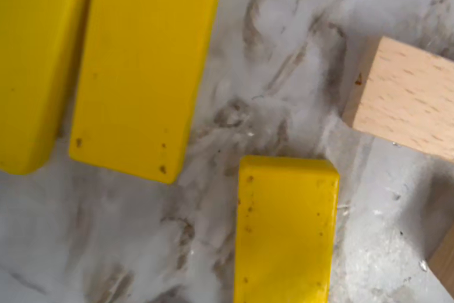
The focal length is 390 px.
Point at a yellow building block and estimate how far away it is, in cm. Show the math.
Location: (285, 187)
Opposite edges: (235, 257), (331, 262)
Apparent span = √((331 - 235)² + (262 - 257)²) = 96 px
Real span ≈ 2.8 cm
Depth = focal length · real span / apparent span = 390 · 2.8 / 96 = 11.4 cm
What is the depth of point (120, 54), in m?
0.10
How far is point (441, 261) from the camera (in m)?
0.13
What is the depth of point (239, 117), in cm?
11.9
